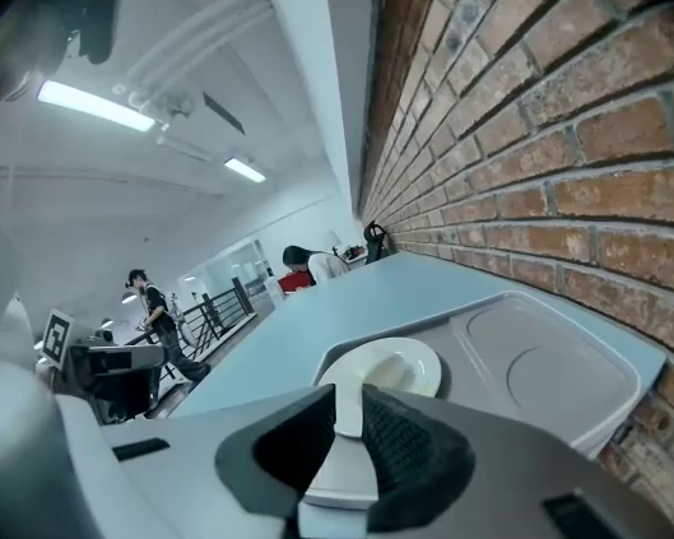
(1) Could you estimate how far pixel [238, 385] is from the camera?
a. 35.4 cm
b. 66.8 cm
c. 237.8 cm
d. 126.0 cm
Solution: a. 35.4 cm
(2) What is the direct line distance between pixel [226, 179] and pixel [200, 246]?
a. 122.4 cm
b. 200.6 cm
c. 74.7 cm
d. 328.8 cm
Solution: b. 200.6 cm
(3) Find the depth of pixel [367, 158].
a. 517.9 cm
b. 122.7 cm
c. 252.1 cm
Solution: b. 122.7 cm
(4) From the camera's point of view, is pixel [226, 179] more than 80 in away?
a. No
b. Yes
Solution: b. Yes
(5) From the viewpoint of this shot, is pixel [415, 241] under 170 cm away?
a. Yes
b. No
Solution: a. Yes
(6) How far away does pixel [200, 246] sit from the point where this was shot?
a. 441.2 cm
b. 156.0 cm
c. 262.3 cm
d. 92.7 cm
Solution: a. 441.2 cm
